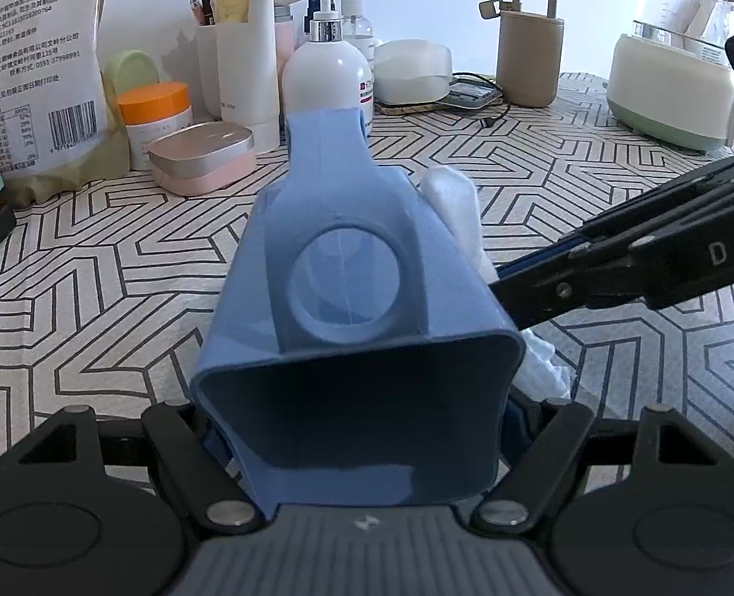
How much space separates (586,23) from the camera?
0.62m

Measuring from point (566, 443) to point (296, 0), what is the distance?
1.262 ft

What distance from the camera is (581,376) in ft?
0.58

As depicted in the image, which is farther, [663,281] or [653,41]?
[653,41]

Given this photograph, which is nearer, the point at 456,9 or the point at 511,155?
the point at 511,155

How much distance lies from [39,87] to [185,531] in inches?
13.50

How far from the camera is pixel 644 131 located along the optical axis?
41.8cm

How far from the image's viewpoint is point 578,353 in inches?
7.38

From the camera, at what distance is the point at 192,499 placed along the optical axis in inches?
2.52

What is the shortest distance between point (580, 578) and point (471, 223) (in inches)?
4.69

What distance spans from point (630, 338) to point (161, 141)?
331 mm

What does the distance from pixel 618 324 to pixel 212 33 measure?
41.2cm

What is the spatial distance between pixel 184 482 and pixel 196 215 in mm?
240

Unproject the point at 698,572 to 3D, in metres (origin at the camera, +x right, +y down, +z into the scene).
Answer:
(0.045, 0.038, 0.042)

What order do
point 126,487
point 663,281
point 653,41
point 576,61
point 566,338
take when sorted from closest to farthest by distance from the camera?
point 126,487 < point 663,281 < point 566,338 < point 653,41 < point 576,61

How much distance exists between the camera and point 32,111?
0.26 meters

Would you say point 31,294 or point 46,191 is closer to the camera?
point 31,294

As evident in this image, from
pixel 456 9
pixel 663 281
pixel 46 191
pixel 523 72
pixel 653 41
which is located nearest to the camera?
pixel 663 281

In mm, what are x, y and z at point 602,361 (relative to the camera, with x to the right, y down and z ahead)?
(103, 29, 184)

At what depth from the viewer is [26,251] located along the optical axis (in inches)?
9.76

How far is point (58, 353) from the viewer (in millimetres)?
181

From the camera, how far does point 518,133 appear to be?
0.40m

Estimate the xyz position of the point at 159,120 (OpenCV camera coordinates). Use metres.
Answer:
(-0.164, -0.139, 0.320)
